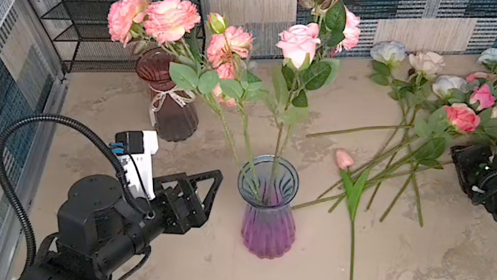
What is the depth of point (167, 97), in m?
0.954
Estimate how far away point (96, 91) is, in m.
1.181
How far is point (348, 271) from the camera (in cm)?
88.2
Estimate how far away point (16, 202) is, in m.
0.550
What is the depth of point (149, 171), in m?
0.602
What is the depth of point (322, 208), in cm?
97.3
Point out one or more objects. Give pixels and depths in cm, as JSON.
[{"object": "purple blue glass vase", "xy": [271, 182], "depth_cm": 80.1}]
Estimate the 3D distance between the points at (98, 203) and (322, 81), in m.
0.334
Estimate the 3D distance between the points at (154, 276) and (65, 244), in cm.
40.8
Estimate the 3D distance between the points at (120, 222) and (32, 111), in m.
0.745
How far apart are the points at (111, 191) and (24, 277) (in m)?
0.123
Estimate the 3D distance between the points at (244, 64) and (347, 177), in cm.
40.4
